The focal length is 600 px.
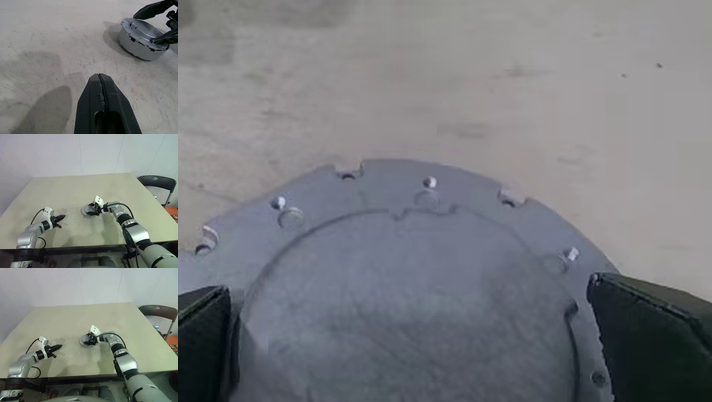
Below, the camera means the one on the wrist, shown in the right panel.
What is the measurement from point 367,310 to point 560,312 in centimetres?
3.3

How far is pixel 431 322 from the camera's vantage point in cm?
9.8

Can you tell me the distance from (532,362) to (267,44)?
14.5cm

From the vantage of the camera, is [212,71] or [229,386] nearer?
[229,386]

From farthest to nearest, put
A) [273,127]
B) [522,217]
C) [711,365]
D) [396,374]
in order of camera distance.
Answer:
1. [273,127]
2. [522,217]
3. [396,374]
4. [711,365]

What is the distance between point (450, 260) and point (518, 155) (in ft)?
0.248

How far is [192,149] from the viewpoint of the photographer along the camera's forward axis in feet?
0.511

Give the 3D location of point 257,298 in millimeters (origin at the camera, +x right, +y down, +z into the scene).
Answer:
(-32, 17, 98)

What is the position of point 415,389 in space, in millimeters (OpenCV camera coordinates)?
(-5, 29, 90)

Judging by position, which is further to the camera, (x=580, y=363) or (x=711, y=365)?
(x=580, y=363)

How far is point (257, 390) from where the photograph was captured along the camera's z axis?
0.088 metres

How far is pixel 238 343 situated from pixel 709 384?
0.224 ft

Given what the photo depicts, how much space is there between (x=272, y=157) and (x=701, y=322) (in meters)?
0.117

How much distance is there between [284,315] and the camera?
9.6 centimetres

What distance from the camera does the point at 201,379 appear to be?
0.264 ft

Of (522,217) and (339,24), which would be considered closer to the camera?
(522,217)

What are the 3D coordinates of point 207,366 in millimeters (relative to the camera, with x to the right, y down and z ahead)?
(-36, 25, 84)

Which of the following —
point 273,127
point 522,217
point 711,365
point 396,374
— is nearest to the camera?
point 711,365

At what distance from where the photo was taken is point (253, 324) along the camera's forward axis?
0.095 m

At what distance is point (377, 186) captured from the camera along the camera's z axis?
0.391 ft

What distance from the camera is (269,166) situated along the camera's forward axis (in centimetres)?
15.6

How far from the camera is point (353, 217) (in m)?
0.111
